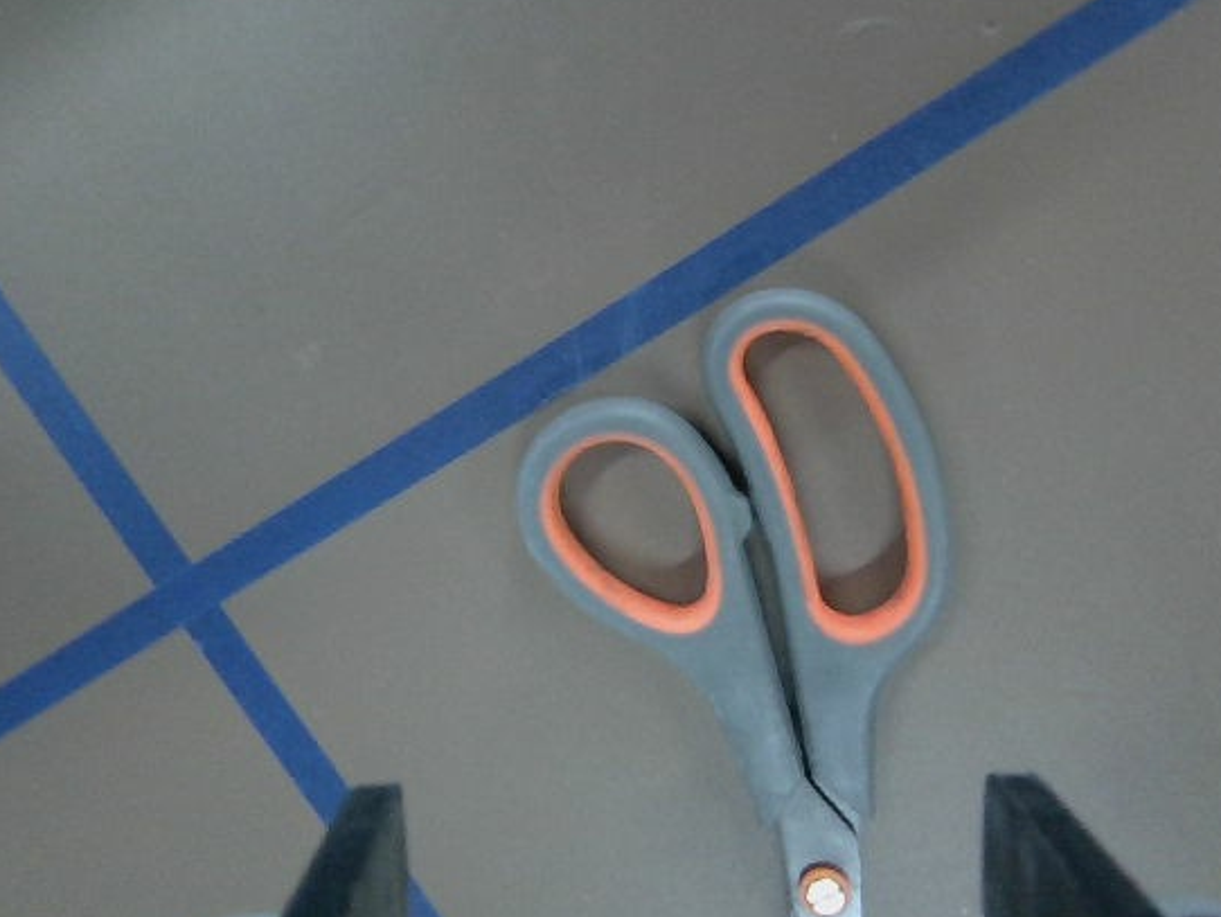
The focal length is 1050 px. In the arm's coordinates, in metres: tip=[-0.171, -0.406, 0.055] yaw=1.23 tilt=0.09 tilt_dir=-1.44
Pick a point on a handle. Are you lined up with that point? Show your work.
Handle: at (839, 681)
Going straight down, the gripper lands at: (693, 679)
Error right in the image: about 0.029 m
Error up in the image: about 0.001 m
Image right, in the arm's axes = (cos(yaw), sin(yaw)) = (cos(1.23), sin(1.23)) = (0.334, 0.942)
Image up, in the arm's axes = (-sin(yaw), cos(yaw)) = (-0.942, 0.334)
Move = error right * image right + error up * image up = 0.029 * (0.334, 0.942) + 0.001 * (-0.942, 0.334) = (0.009, 0.028) m
Target = tip + move = (-0.171, -0.406) + (0.009, 0.028) = (-0.162, -0.378) m
Distance to move = sqrt(0.009^2 + 0.028^2) = 0.029 m
Lined up (within 0.02 m)? 0.029 >= 0.02, so no
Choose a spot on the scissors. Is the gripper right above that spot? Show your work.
Scissors: at (809, 782)
Going straight down, the gripper lands at: (693, 679)
Error right in the image: about 0.024 m
Error up in the image: about -0.022 m
Image right, in the arm's axes = (cos(yaw), sin(yaw)) = (cos(1.23), sin(1.23)) = (0.334, 0.942)
Image up, in the arm's axes = (-sin(yaw), cos(yaw)) = (-0.942, 0.334)
Move = error right * image right + error up * image up = 0.024 * (0.334, 0.942) + (-0.022) * (-0.942, 0.334) = (0.029, 0.015) m
Target = tip + move = (-0.171, -0.406) + (0.029, 0.015) = (-0.142, -0.391) m
Distance to move = sqrt(0.029^2 + 0.015^2) = 0.033 m
Lined up (within 0.02 m)? 0.033 >= 0.02, so no
